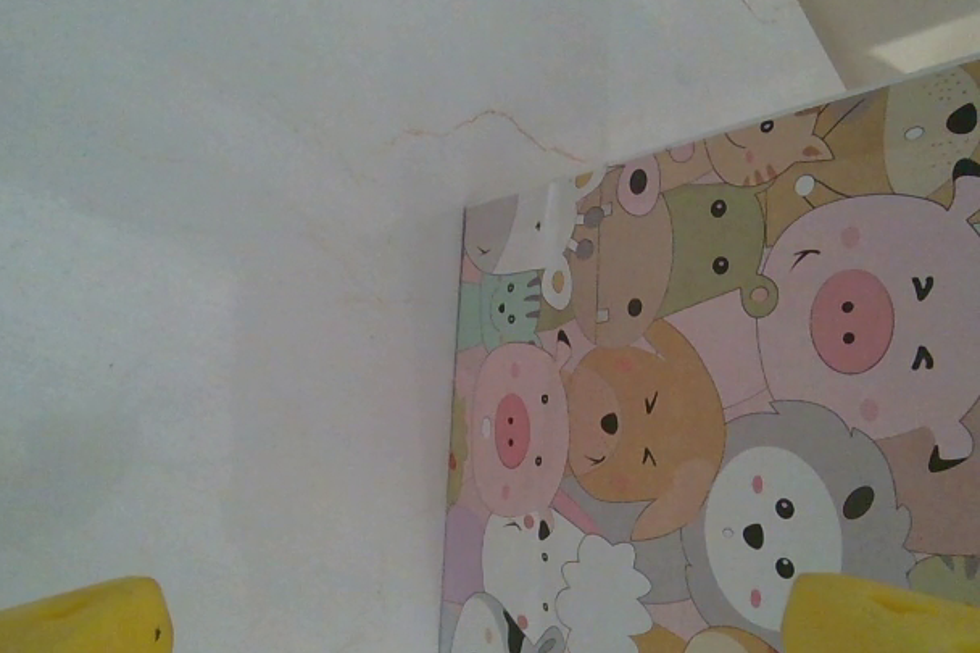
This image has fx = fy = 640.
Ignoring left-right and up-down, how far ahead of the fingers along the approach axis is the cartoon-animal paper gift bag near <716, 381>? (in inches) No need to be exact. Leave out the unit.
4
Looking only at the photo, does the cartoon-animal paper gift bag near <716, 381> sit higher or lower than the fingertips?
higher
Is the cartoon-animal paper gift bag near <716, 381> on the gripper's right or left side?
right
